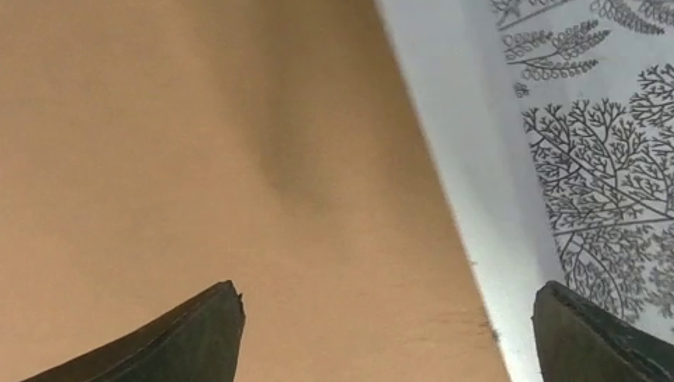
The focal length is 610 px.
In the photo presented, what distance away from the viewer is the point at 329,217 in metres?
0.19

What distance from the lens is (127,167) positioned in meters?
0.21

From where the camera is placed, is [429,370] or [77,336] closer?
[429,370]

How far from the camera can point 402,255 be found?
7.31 inches

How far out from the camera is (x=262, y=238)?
7.91 inches

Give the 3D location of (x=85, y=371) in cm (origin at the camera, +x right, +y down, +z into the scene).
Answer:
(-3.7, 2.7, 9.2)

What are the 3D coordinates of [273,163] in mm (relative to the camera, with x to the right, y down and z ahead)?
(-19, -8, 185)

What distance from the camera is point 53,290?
254mm

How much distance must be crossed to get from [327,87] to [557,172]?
0.07 metres

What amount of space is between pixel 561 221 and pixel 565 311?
2.34 inches

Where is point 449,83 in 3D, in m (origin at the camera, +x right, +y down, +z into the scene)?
(0.029, -0.028, 0.156)

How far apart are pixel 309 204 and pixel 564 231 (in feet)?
0.25

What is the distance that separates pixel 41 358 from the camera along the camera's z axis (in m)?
0.28

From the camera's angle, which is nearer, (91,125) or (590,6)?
(590,6)

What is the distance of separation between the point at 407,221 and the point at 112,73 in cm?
9.9

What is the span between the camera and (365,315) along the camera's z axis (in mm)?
203

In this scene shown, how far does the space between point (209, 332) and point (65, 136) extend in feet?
0.38

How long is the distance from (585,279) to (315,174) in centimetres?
8.8

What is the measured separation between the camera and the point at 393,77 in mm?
159

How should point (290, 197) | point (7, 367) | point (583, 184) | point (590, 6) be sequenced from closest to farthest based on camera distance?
point (590, 6), point (583, 184), point (290, 197), point (7, 367)

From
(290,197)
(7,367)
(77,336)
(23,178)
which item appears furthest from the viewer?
(7,367)

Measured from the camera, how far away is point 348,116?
0.17 m

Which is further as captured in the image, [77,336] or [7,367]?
[7,367]
